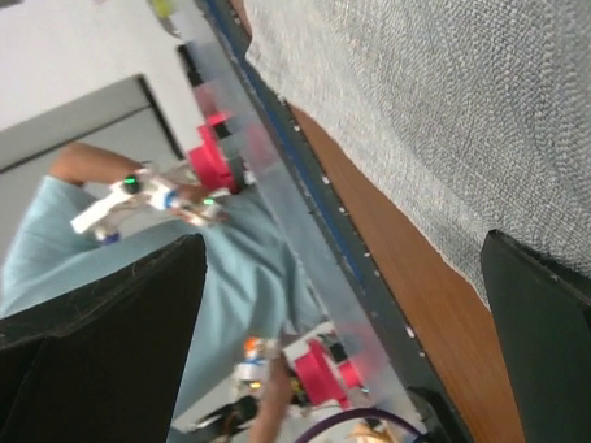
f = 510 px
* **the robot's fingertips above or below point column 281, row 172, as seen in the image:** below
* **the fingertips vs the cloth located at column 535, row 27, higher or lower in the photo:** lower
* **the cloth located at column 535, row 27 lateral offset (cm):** right: 3.6
